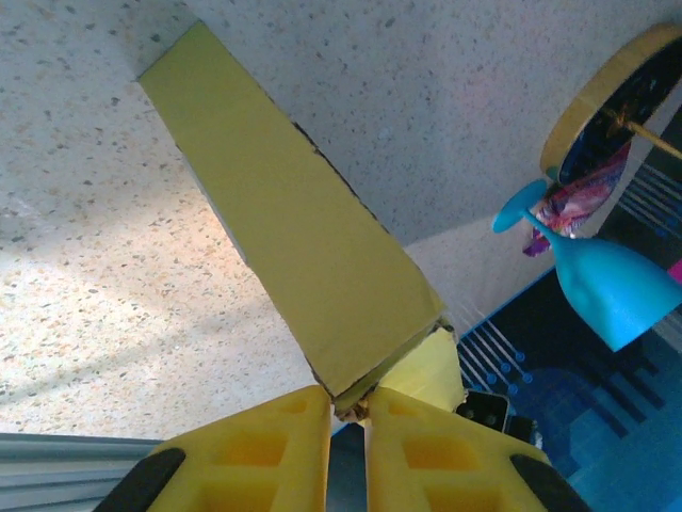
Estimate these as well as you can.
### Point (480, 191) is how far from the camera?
The range from the camera to point (480, 191) is 37cm.

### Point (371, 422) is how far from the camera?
The range from the camera to point (371, 422) is 8cm.

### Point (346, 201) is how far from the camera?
The range from the camera to point (346, 201) is 10cm.

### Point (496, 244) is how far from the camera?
The range from the camera to point (496, 244) is 51cm.

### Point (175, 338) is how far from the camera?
The range from the camera to point (175, 338) is 27cm.

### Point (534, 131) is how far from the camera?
The range from the camera to point (534, 131) is 35cm.

